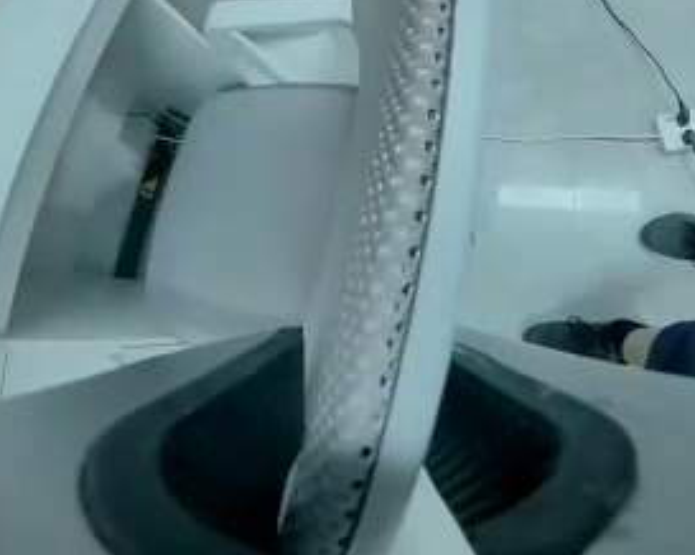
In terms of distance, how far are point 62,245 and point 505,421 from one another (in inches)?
40.27

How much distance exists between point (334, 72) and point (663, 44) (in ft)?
2.937

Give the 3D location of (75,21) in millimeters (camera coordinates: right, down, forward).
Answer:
(-308, -257, 303)

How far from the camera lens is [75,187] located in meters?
0.795

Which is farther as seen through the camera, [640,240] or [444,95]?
[640,240]

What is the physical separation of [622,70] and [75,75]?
3.671 feet

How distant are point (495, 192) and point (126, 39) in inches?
33.25

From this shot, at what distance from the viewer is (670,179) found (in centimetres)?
70.5

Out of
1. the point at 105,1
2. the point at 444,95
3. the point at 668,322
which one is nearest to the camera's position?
the point at 444,95

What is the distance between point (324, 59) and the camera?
934 mm

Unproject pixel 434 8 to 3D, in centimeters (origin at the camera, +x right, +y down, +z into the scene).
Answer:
(2.4, -6.8, 8.2)

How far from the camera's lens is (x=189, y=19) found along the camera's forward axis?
0.900 metres

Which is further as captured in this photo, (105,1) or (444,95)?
(105,1)

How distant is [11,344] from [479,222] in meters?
0.862

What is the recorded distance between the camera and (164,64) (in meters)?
0.639

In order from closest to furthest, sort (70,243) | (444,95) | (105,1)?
(444,95), (105,1), (70,243)

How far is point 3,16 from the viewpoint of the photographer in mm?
375

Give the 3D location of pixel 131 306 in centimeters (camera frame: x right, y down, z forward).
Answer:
(-46.5, 8.5, 80.3)

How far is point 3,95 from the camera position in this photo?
33.2 cm

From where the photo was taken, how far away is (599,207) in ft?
2.493

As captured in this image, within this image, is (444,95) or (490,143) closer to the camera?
(444,95)

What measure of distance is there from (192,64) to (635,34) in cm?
108.1

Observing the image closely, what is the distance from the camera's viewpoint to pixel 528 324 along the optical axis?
2.655 ft
